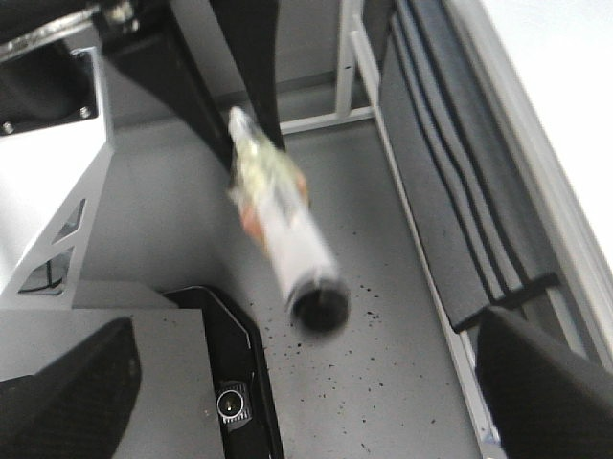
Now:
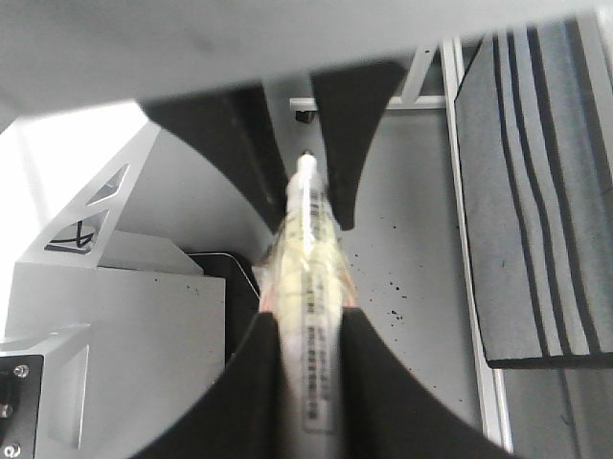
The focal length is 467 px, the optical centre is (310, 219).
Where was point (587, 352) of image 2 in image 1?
[520, 284]
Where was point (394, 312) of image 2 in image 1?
[369, 312]
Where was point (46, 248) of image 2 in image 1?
[19, 292]
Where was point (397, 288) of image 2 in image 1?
[368, 289]
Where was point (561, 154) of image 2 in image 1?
[464, 122]
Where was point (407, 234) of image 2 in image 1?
[367, 237]
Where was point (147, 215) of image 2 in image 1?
[113, 267]
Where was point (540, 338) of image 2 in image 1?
[485, 287]
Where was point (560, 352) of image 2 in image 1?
[501, 292]
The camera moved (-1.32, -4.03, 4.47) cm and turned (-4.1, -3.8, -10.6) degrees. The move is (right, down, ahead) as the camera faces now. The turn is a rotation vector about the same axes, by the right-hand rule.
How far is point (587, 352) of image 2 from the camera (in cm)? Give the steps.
Match in image 1: (520, 284)
Lens distortion: small
Corrected for the turn = (520, 284) rotated by (4.1, 3.8, 10.6) degrees = (543, 293)
Parallax in y = 293 - 352 = -59 px
Pixels from centre = 293 - 219 = 74 px
Depth = (focal length * move down - pixels from centre * move ahead) / parallax = (467 * (-4.03) - 74 * 4.47) / (-59) = (-1882.01 - 330.78) / (-59) = -2212.79 / (-59) = 37.5 cm
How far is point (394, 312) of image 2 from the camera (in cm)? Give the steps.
Match in image 1: (369, 312)
Lens distortion: small
Corrected for the turn = (369, 312) rotated by (4.1, 3.8, 10.6) degrees = (385, 291)
Parallax in y = 291 - 312 = -21 px
Pixels from centre = 291 - 219 = 72 px
Depth = (focal length * move down - pixels from centre * move ahead) / parallax = (467 * (-4.03) - 72 * 4.47) / (-21) = (-1882.01 - 321.84) / (-21) = -2203.85 / (-21) = 104.9 cm
